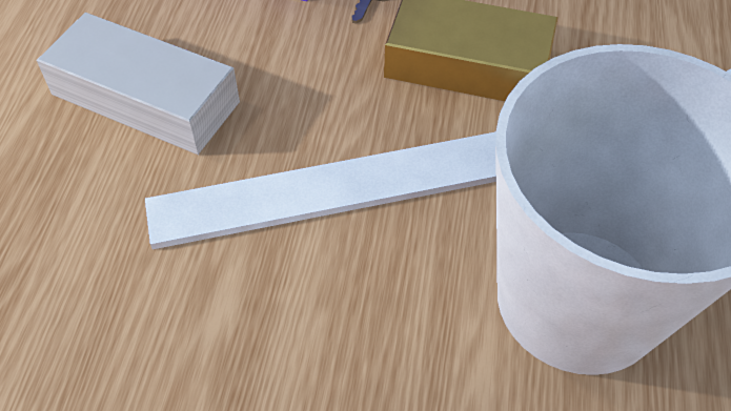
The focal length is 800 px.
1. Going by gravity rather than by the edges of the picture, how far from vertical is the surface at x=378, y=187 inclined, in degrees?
90°
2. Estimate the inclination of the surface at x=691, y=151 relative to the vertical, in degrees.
9°
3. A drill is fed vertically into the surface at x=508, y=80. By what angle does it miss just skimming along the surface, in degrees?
0°
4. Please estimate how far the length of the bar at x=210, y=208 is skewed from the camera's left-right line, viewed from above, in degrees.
14°
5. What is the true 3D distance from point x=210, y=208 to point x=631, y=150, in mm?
169 millimetres
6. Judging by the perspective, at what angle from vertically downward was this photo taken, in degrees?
36°
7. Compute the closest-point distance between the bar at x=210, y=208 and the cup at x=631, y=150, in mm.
30 millimetres
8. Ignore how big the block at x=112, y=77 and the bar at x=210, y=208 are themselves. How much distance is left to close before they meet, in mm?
21 millimetres
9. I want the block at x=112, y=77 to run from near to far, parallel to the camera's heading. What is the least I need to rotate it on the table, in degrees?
64°
